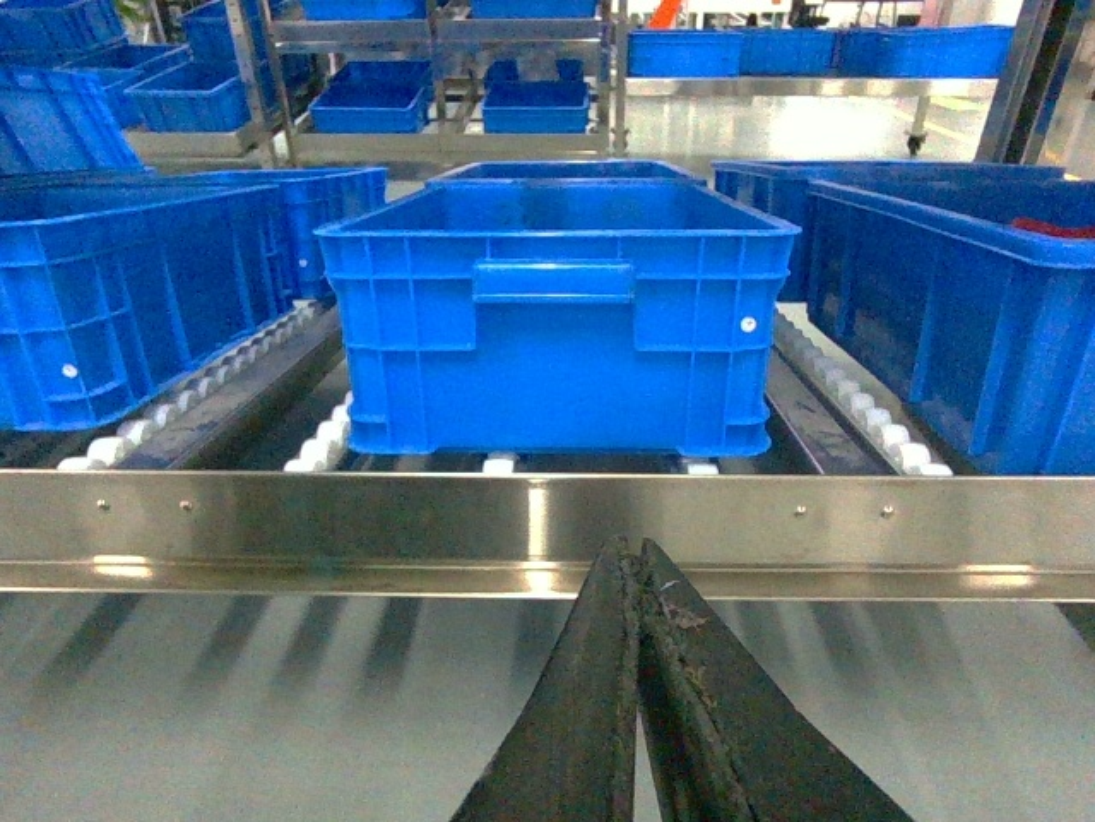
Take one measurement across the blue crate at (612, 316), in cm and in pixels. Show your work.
Physical size ~ 29.4 cm
Opposite edges: (342, 315), (772, 318)
Size in pixels = sqrt((772 - 342)**2 + (318 - 315)**2) = 430 px
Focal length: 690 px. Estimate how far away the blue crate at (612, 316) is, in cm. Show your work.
Depth = focal length * physical size / size in pixels = 690 * 29.4 / 430 = 47.2 cm
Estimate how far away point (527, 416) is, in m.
0.502
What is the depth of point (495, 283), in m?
0.442
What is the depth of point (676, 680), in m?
0.072
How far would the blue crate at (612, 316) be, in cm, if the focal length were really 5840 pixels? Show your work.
Depth = focal length * physical size / size in pixels = 5840 * 29.4 / 430 = 399.3 cm
